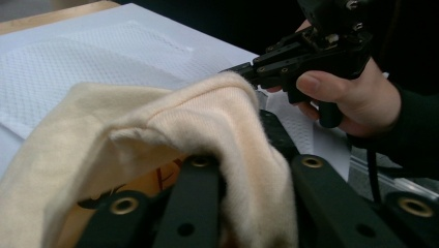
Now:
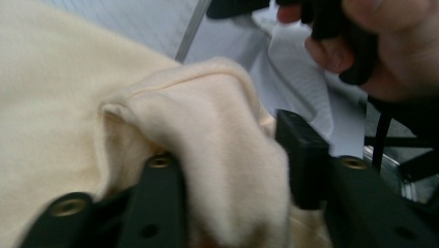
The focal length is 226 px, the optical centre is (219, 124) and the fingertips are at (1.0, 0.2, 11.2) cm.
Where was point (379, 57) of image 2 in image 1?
[340, 111]
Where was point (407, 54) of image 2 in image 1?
[352, 109]
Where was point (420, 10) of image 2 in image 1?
[341, 90]
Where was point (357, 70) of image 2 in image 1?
[329, 119]
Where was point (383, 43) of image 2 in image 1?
[337, 104]
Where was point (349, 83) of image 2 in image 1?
[326, 126]
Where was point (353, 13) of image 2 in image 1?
[304, 92]
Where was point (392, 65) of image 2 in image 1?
[349, 115]
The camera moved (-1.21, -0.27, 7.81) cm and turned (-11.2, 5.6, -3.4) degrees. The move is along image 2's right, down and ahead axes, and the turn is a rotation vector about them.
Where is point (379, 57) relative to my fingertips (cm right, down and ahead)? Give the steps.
Same point in image 1: (340, 111)
Lens distortion: small
Corrected for the turn = (340, 111) rotated by (11.2, -5.6, 3.4) degrees = (318, 74)
Parallax in x = 318 - 379 = -61 px
Pixels from centre = 318 - 219 = 99 px
Depth = (focal length × move right - pixels from centre × move ahead) / parallax = (226 × (-1.21) - 99 × 7.81) / (-61) = (-273.46 - 773.19) / (-61) = -1046.65 / (-61) = 17.2 cm
Right of the camera ≈ 12.3 cm
Down from the camera ≈ -5.2 cm
From the fingertips = (right, down, depth) - fingertips = (12.3, -5.2, 17.2) - (1.0, 0.2, 11.2) = (11.3, -5.4, 6.0) cm
Between the fingers? no
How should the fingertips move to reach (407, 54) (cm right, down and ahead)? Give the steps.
Same point in image 1: (352, 109)
Lens distortion: small
Corrected for the turn = (352, 109) rotated by (11.2, -5.6, 3.4) degrees = (329, 73)
Parallax in x = 329 - 407 = -78 px
Pixels from centre = 329 - 219 = 110 px
Depth = (focal length × move right - pixels from centre × move ahead) / parallax = (226 × (-1.21) - 110 × 7.81) / (-78) = (-273.46 - 859.1) / (-78) = -1132.56 / (-78) = 14.5 cm
Right of the camera ≈ 12.2 cm
Down from the camera ≈ -4.6 cm
From the fingertips = (right, down, depth) - fingertips = (12.2, -4.6, 14.5) - (1.0, 0.2, 11.2) = (11.2, -4.8, 3.3) cm
Between the fingers? no
